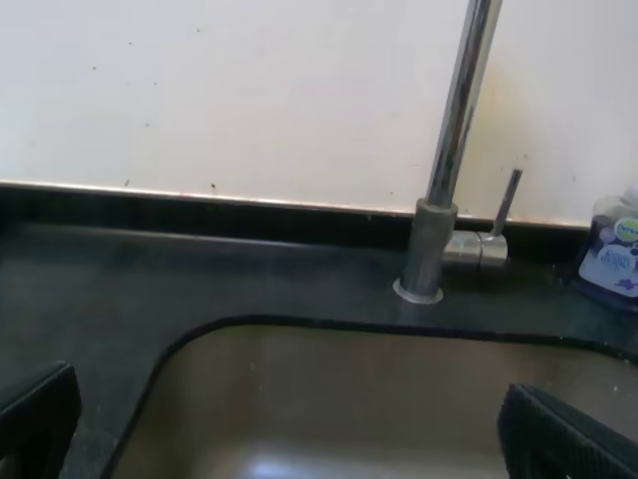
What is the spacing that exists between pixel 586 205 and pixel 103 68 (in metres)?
0.58

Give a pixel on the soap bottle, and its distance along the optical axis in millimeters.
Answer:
[628, 253], 443 millimeters

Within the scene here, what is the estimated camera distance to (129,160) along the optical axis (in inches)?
19.99

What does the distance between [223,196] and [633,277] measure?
44.4 cm

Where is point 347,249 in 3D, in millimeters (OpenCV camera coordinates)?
(32, 12, 515)

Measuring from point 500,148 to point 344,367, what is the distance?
305 mm

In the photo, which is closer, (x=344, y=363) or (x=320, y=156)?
(x=344, y=363)

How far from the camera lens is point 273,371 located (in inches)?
15.58

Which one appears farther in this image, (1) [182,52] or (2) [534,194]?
(2) [534,194]

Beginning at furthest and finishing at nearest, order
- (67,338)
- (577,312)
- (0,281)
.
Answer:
1. (577,312)
2. (0,281)
3. (67,338)

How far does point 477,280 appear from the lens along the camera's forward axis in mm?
480

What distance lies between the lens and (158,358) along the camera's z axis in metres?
0.32

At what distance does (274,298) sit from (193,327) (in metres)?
0.08

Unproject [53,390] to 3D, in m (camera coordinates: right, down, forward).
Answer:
(-0.054, 0.031, 0.085)

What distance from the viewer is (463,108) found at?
14.74 inches

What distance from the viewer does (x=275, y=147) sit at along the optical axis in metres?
0.50

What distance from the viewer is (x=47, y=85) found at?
1.551ft

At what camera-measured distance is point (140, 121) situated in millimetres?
491
